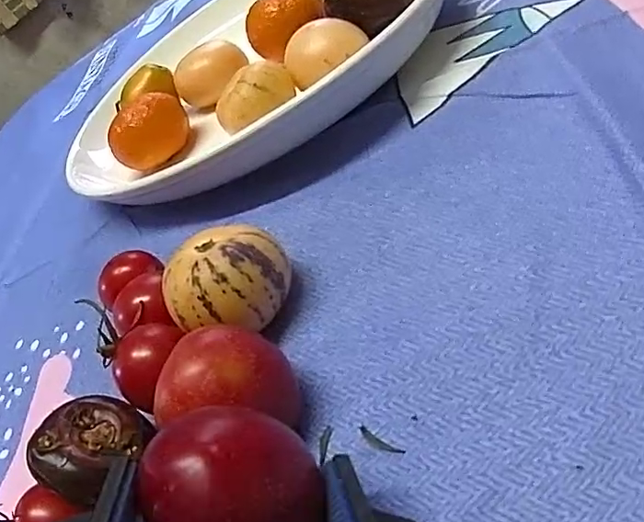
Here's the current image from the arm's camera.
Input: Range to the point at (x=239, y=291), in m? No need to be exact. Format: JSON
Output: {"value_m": 0.17}
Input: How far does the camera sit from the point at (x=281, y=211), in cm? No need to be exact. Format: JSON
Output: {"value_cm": 22}
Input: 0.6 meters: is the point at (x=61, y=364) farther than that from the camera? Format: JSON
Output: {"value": false}
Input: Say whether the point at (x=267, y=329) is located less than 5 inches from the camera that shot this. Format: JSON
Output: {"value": false}
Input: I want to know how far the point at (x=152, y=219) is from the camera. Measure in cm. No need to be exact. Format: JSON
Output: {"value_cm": 27}
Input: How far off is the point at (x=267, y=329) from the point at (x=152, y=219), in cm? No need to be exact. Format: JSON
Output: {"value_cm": 12}
